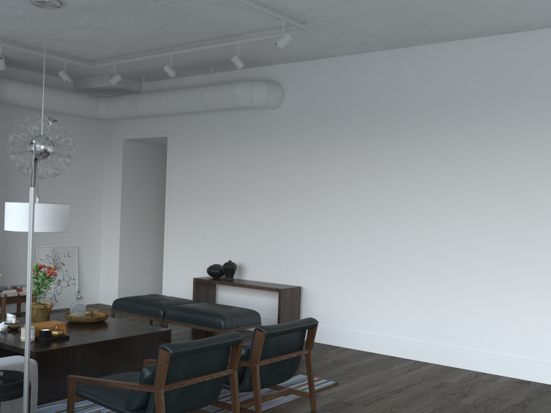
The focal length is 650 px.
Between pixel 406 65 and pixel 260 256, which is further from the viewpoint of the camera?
pixel 260 256

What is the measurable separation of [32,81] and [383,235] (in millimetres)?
5210

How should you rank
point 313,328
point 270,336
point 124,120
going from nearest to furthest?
point 270,336
point 313,328
point 124,120

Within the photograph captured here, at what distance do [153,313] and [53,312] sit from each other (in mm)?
2676

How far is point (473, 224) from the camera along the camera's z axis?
6.22 m

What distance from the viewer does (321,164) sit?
24.0ft

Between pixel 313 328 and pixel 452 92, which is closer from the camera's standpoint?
pixel 313 328

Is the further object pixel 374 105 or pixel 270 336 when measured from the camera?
pixel 374 105

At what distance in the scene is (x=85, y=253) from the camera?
950 cm

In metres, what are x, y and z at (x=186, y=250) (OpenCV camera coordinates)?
(-1.19, 0.59, 8.63)

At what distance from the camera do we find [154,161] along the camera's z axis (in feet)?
32.7

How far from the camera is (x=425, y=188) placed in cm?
654

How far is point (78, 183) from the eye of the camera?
30.8 feet

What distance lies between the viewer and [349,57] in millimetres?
7144

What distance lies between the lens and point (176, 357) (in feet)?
11.9

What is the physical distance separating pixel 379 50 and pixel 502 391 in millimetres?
3653

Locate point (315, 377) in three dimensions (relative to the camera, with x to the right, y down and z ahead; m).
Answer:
(0.35, 1.52, 5.68)

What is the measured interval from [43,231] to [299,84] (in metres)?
3.93

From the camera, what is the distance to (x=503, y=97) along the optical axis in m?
6.07

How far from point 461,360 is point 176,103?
459 centimetres

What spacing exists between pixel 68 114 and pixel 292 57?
12.0 ft

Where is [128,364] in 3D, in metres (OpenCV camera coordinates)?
(-1.20, 1.30, 5.30)

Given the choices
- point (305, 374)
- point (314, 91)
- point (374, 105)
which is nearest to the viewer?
point (305, 374)
